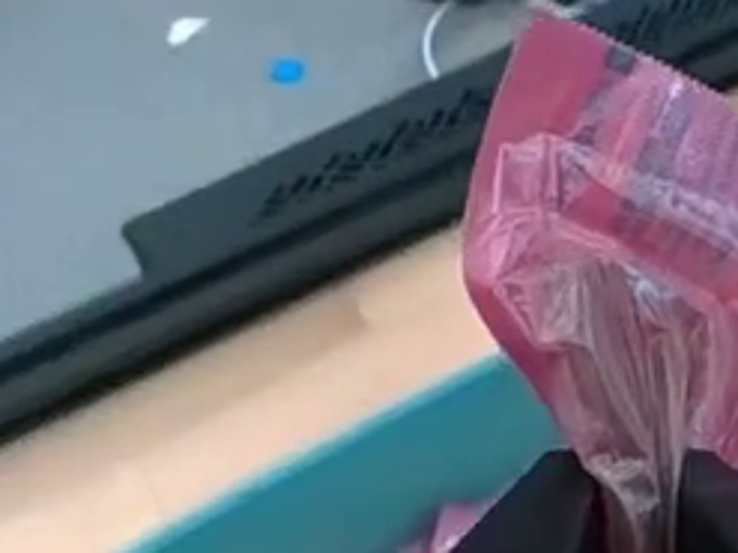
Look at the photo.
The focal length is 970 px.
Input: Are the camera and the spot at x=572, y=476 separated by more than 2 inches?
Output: Yes
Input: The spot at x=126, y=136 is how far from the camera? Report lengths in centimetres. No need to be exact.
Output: About 143 centimetres
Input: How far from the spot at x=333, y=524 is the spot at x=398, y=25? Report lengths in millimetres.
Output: About 1362 millimetres
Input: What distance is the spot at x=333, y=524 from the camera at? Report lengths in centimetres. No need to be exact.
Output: About 21 centimetres
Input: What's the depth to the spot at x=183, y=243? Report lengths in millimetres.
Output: About 640 millimetres
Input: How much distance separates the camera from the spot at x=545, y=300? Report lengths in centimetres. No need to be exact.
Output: About 10 centimetres
